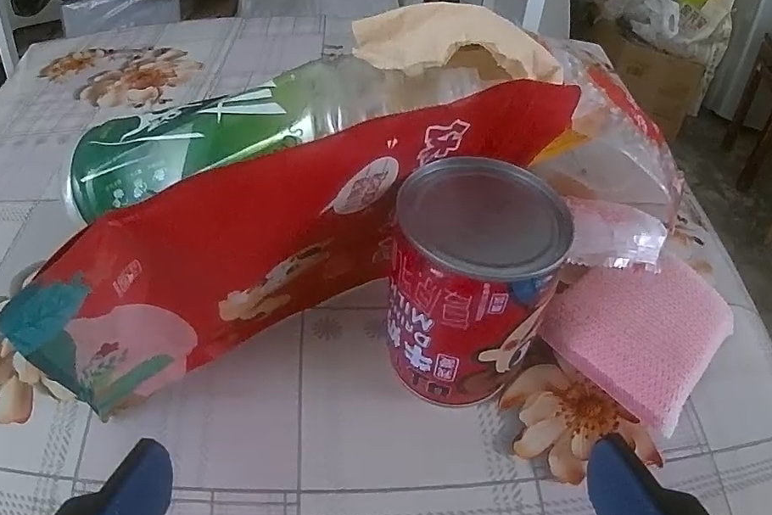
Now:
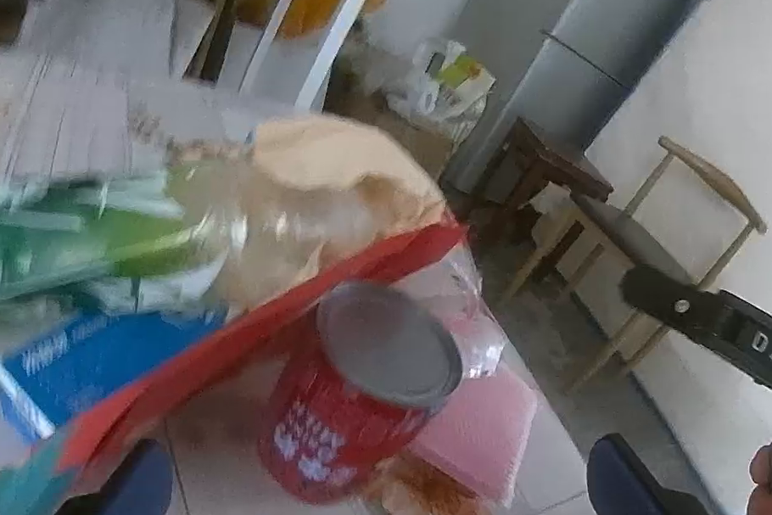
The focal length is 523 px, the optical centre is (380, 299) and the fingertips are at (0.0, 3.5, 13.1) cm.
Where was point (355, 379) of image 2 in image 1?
[430, 252]
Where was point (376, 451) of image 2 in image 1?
[470, 338]
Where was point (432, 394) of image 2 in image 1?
[523, 268]
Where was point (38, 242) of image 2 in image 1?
[168, 154]
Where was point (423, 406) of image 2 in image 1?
[507, 282]
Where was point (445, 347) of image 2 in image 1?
[559, 222]
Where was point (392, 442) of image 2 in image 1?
[483, 327]
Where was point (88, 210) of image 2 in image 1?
[207, 119]
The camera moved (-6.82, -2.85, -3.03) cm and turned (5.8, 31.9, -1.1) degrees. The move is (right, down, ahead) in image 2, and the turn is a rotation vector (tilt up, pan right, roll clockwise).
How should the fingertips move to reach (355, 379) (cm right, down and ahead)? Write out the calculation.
Same point in image 1: (430, 252)
Lens distortion: small
With the camera's turn undone = (430, 252) rotated by (-5.8, -31.9, 1.1) degrees = (121, 302)
Parallax in x = 121 - 355 = -234 px
Pixels from centre = 121 - 380 = -259 px
Depth = (focal length × move right - pixels from centre × move ahead) / parallax = (523 × (-6.82) - (-259) × (-3.03)) / (-234) = (-3566.86 - 784.77) / (-234) = -4351.63 / (-234) = 18.6 cm
Right of the camera = (x - centre x) × depth / focal length = (355 - 380) × 18.6 / 523 = -0.9 cm
Down from the camera = (y - centre y) × depth / focal length = (379 - 299) × 18.6 / 523 = 2.8 cm
Offset = (right, down, depth) - fingertips = (-0.9, 2.8, 18.6) - (0.0, 3.5, 13.1) = (-0.9, -0.7, 5.5) cm
Between the fingers? no
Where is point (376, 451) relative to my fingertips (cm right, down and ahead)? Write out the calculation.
Same point in image 1: (470, 338)
Lens distortion: small
With the camera's turn undone = (470, 338) rotated by (-5.8, -31.9, 1.1) degrees = (165, 396)
Parallax in x = 165 - 376 = -211 px
Pixels from centre = 165 - 380 = -215 px
Depth = (focal length × move right - pixels from centre × move ahead) / parallax = (523 × (-6.82) - (-215) × (-3.03)) / (-211) = (-3566.86 - 651.45) / (-211) = -4218.31 / (-211) = 20.0 cm
Right of the camera ≈ -0.2 cm
Down from the camera ≈ 6.0 cm
Offset = (right, down, depth) - fingertips = (-0.2, 6.0, 20.0) - (0.0, 3.5, 13.1) = (-0.2, 2.5, 6.9) cm
Between the fingers? no
